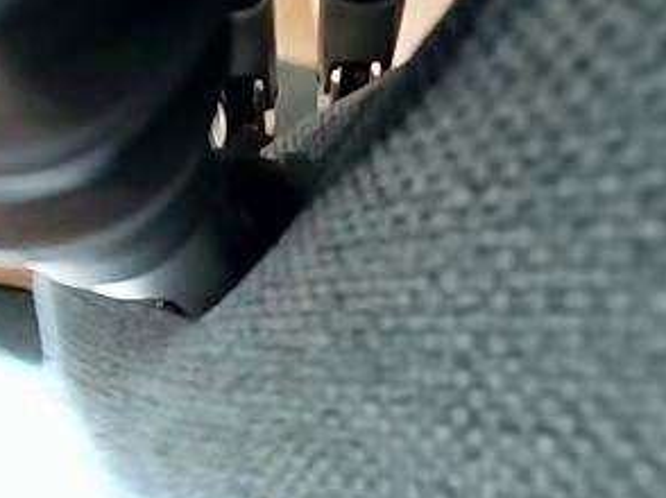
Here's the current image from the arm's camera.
At what distance from the camera does the point at [436, 182] appear?
a. 5.1 cm b. 13.1 cm c. 8.1 cm d. 3.1 cm
Answer: c
How far away does the point at [415, 449] sit from the point where this was shot?
a. 8.4 cm b. 14.4 cm
Answer: a
Pick the nearer of the point at [386, 7] and the point at [617, 227].
a. the point at [386, 7] b. the point at [617, 227]
Answer: b
Give me the depth of the point at [270, 383].
a. 15.5 cm b. 25.7 cm c. 9.4 cm
Answer: c
Less than 12 cm between the lens and the point at [569, 220]?
a. No b. Yes
Answer: b
Quick sanity check: the point at [361, 481] more than 4 cm out from the camera?
a. Yes b. No
Answer: a
In the actual world, the point at [436, 182] is how far from the point at [386, 7]?
a. 12.5 cm b. 4.3 cm c. 21.4 cm d. 7.3 cm
Answer: d
